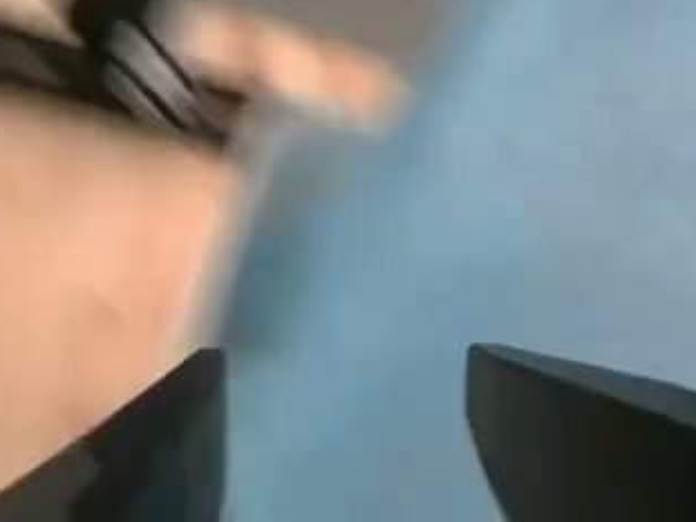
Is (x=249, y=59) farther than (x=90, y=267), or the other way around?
(x=249, y=59)

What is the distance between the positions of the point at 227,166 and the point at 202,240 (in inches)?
3.40

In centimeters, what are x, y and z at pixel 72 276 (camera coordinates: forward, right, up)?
(51.5, -20.3, -1.1)

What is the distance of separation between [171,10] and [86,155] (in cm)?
14.5

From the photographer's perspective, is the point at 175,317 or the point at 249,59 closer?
the point at 175,317

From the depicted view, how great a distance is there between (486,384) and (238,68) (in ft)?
2.157

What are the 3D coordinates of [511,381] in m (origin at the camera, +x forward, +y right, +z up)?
(0.096, 0.021, -0.015)

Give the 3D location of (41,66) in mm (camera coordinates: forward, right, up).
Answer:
(575, -255, 162)

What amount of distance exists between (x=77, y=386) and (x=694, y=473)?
0.466 metres

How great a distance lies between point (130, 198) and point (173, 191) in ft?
0.126

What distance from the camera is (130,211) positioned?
568 millimetres

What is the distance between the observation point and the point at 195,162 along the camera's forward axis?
0.625 meters

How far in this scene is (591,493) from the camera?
0.070 metres

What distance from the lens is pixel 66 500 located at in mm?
62

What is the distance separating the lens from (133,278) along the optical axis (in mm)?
539

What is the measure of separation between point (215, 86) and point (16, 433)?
37.4 cm

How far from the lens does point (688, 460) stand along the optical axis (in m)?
0.070

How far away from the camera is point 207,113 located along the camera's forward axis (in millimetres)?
658

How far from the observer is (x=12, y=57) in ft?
1.869

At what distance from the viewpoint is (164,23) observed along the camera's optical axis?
50.8cm
